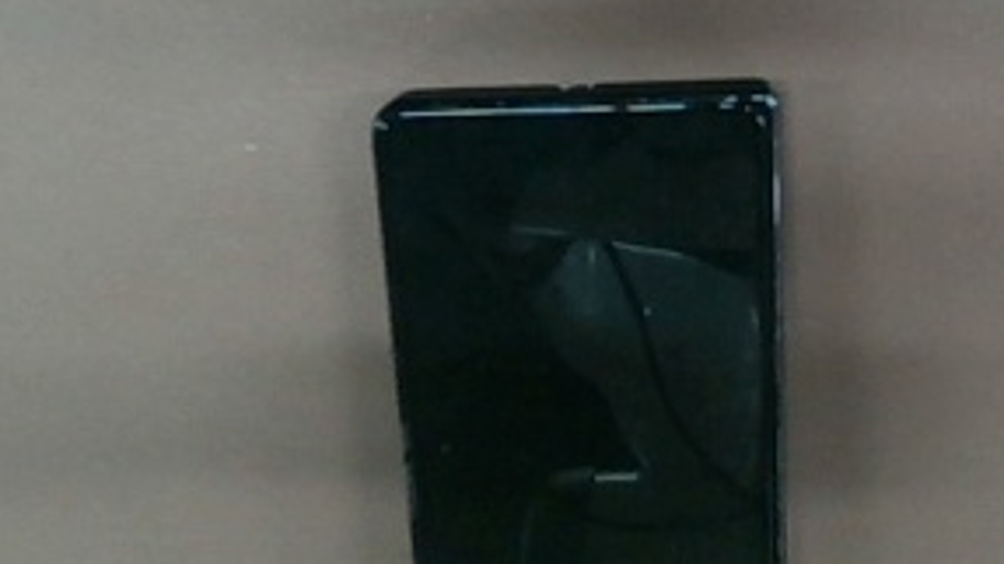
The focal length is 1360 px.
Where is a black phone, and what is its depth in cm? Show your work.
Location: (578, 239)
Opposite edges: (411, 466), (778, 461)
Size in pixels = √((778 − 411)² + (466 − 461)²) = 367 px
True size ≈ 6.8 cm
Distance = focal length × true size ÷ size in pixels = 1360 × 6.8 ÷ 367 = 25.2 cm
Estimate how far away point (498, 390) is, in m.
0.248
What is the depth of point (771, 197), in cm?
23.6
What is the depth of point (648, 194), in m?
0.236
